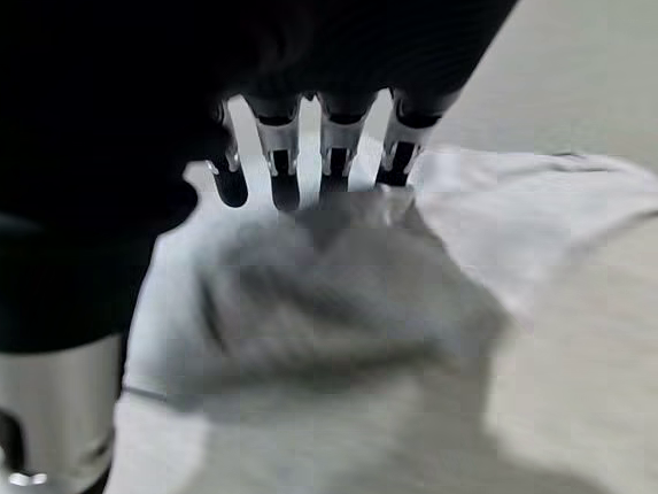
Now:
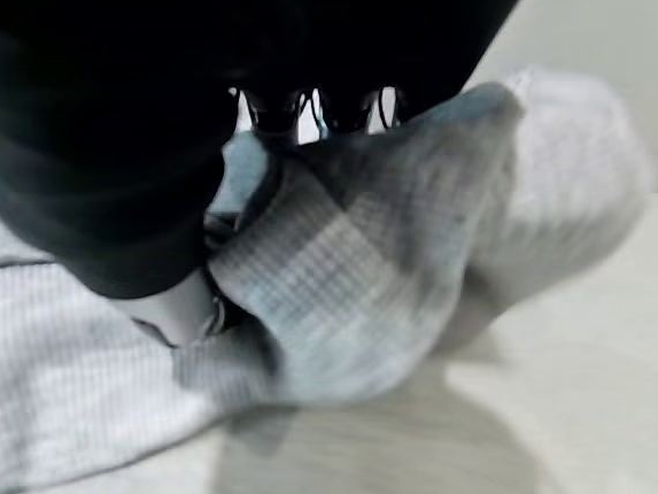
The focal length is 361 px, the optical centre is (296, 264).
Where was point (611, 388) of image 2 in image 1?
out of view
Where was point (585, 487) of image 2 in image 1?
out of view
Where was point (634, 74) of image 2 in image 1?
out of view
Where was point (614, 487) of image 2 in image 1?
out of view
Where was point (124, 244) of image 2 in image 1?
on the gripper
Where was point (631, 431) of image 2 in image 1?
out of view
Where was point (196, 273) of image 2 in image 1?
on the gripper
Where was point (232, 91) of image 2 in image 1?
on the gripper
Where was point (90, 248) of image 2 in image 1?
on the gripper
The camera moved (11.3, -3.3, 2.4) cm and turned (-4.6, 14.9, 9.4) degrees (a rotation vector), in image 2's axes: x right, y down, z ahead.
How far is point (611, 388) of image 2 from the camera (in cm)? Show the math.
Same point in image 1: out of view, so can't triangulate
Depth by eye ≈ 20.3 cm
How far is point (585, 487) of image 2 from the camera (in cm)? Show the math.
Same point in image 1: out of view, so can't triangulate
Depth by eye ≈ 16.7 cm
